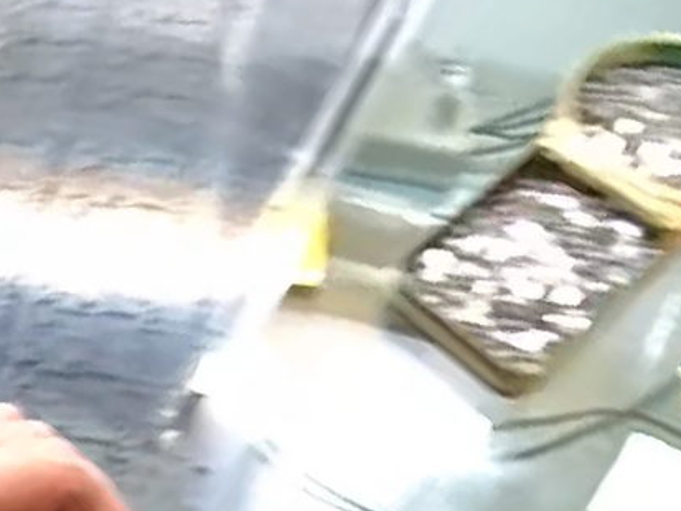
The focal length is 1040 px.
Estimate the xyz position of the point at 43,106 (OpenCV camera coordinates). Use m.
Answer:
(-0.117, -0.059, 0.395)

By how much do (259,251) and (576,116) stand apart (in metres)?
0.135

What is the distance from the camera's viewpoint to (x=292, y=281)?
1.194 feet

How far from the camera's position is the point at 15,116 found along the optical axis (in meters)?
0.393

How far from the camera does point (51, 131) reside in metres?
0.390

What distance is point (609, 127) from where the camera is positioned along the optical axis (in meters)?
0.416

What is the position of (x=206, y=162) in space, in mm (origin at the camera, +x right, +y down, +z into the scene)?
(-50, -35, 383)

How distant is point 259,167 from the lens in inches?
15.25

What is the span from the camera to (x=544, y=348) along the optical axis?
0.358 m

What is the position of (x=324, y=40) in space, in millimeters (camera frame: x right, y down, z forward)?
(-7, -89, 430)

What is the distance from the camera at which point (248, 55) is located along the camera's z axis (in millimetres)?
419

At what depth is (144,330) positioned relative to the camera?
0.346 metres

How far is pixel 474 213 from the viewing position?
38.3 cm
